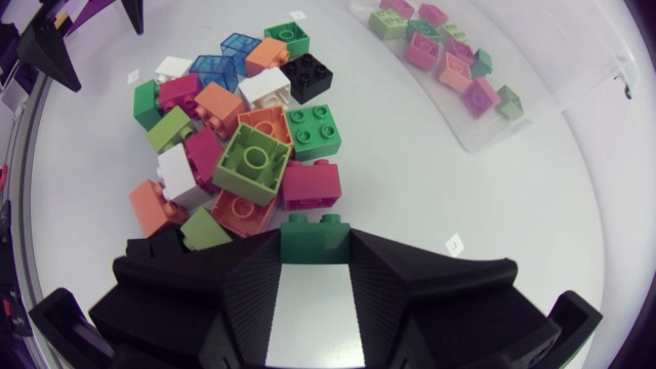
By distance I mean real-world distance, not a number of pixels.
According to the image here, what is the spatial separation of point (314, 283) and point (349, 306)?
0.093 feet

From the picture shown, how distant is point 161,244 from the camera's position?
4.09 inches

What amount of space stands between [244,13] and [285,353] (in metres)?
0.331

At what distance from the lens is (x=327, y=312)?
0.131 m

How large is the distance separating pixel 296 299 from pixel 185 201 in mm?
93

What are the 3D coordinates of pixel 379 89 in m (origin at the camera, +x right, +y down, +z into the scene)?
(0.055, -0.075, 0.196)

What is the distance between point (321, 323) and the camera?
0.128m

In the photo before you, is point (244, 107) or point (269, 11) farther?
point (269, 11)

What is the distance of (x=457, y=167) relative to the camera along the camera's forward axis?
0.586 ft

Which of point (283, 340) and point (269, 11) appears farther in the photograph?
point (269, 11)

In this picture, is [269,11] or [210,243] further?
[269,11]

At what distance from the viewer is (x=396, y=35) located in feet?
0.641

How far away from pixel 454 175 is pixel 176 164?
20.8 cm

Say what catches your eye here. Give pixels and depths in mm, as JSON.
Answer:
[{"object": "green brick", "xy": [313, 236], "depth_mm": 96}]

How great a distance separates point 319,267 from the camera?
0.462 ft

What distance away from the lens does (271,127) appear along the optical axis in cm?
14.7

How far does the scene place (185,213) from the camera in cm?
13.3

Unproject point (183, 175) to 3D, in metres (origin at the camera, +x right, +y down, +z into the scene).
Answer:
(-0.078, 0.002, 0.119)
